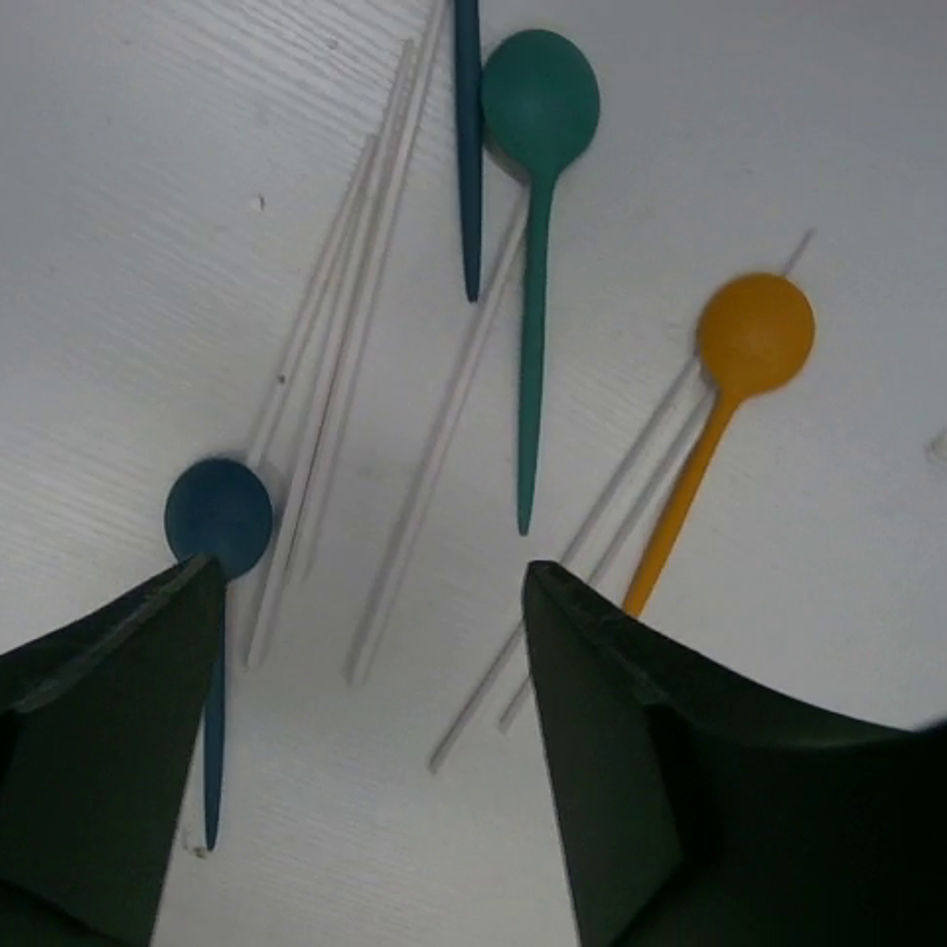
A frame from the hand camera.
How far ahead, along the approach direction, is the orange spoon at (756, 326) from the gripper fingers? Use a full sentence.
The remaining forward travel before the fingers are even with the orange spoon at (756, 326) is 142 millimetres.
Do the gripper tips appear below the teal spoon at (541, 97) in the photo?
Yes.
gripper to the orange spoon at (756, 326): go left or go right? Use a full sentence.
The lateral correction needed for the orange spoon at (756, 326) is to the right.
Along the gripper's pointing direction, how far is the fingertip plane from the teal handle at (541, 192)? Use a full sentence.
In the pointing direction, the distance still to close between the jaws and the teal handle at (541, 192) is 157 millimetres.
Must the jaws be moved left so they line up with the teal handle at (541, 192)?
no
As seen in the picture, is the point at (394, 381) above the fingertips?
Yes.
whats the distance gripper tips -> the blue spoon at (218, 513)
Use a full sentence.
The gap from the gripper tips to the blue spoon at (218, 513) is around 135 millimetres.
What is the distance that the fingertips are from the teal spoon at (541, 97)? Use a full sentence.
The Euclidean distance from the gripper fingertips to the teal spoon at (541, 97) is 181 millimetres.
